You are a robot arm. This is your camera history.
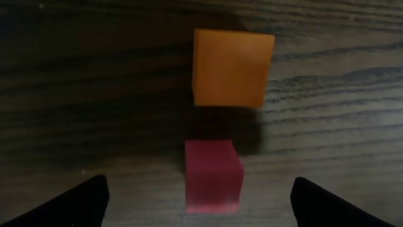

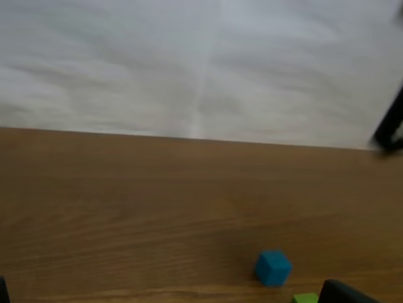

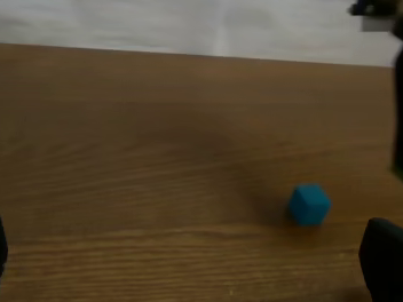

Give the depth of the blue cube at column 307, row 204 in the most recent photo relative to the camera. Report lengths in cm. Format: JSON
{"answer_cm": 34.3}
